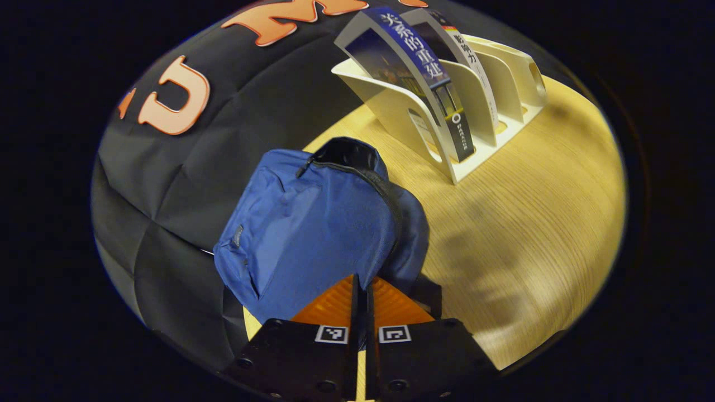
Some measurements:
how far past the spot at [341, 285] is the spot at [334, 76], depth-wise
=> 0.294 metres.
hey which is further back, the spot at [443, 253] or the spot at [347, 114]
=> The spot at [347, 114].
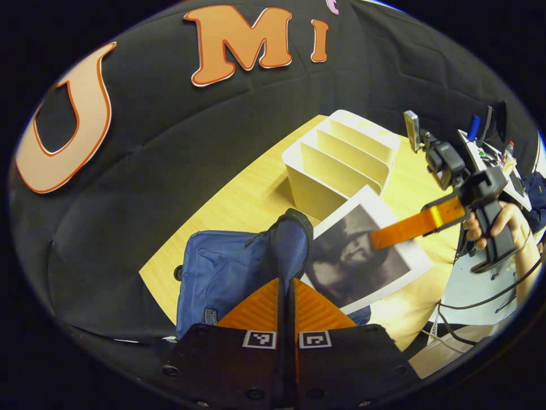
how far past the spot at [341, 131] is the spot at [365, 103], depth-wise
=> 0.558 metres.
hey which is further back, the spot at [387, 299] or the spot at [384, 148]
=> The spot at [384, 148].
